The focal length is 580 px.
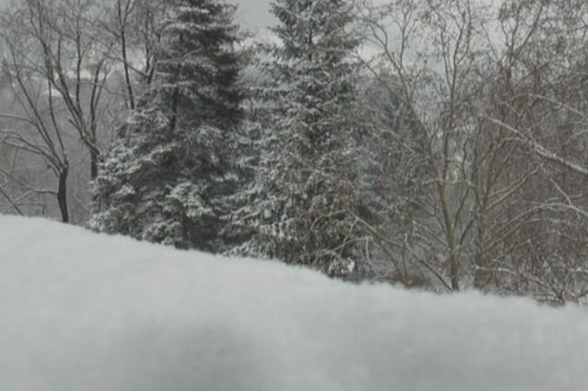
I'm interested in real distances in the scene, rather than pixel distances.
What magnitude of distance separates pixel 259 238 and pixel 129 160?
12.9 ft

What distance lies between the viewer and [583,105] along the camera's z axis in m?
6.46

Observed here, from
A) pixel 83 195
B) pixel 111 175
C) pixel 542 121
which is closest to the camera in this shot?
pixel 542 121

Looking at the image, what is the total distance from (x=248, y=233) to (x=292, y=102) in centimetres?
334

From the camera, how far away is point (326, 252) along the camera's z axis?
11120 mm

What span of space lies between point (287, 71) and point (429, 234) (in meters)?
6.24

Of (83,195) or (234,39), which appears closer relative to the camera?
(234,39)

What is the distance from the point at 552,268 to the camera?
7.29 meters

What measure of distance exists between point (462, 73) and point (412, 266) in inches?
144

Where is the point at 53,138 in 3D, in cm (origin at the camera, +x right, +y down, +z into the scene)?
(-833, -196, 2048)

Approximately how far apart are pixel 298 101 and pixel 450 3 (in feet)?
16.5

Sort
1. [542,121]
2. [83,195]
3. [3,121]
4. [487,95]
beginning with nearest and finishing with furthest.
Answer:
[542,121] → [487,95] → [3,121] → [83,195]

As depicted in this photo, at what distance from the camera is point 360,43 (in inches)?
481

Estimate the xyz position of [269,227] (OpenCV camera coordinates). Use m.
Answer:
(-0.55, 0.75, 13.29)

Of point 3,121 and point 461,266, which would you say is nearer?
point 461,266

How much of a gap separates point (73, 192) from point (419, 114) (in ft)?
62.9

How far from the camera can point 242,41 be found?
51.9 feet

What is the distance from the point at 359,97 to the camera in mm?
11298

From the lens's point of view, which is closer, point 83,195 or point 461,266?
point 461,266

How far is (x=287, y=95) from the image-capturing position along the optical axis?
46.7ft

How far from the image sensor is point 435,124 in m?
10.4

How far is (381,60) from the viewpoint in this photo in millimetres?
10672

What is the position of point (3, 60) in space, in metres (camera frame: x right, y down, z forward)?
(-8.07, -3.73, 16.51)
